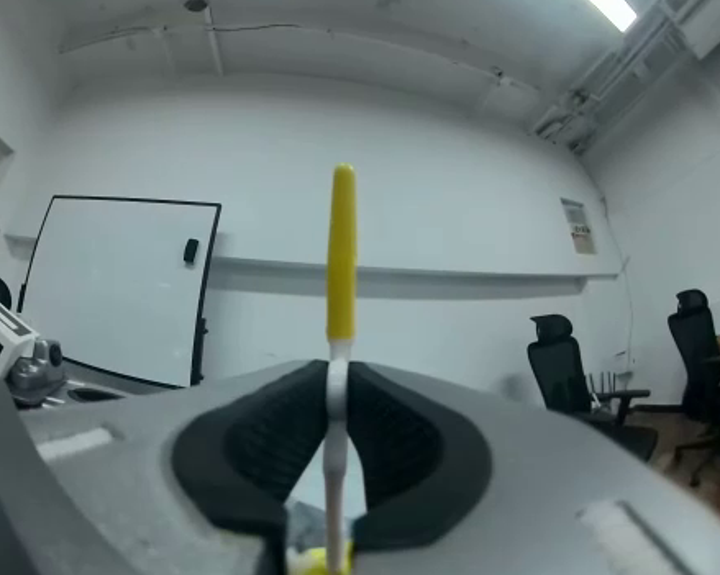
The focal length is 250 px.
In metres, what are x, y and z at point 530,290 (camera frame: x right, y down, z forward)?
(1.440, 0.076, 1.910)

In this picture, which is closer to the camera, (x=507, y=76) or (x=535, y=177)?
(x=507, y=76)

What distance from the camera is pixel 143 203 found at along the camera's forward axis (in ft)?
3.293

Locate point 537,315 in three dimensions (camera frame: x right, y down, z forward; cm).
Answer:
(147.5, 28.2, 188.0)

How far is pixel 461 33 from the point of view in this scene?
1349 millimetres

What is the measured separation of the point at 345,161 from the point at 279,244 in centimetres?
74.5

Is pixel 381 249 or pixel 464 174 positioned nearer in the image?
pixel 381 249

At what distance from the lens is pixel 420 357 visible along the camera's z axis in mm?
1585

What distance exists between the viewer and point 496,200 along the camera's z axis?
1.782 meters

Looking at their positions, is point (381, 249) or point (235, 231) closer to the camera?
point (235, 231)

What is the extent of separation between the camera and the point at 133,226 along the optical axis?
0.978 m

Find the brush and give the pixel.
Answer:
[341, 251]

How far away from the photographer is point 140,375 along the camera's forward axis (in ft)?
2.994

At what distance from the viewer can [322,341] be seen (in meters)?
1.463

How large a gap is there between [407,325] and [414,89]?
2.053 m

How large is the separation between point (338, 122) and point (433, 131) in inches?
32.62

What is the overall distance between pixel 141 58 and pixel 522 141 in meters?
3.840

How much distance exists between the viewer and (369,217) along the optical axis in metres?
1.485
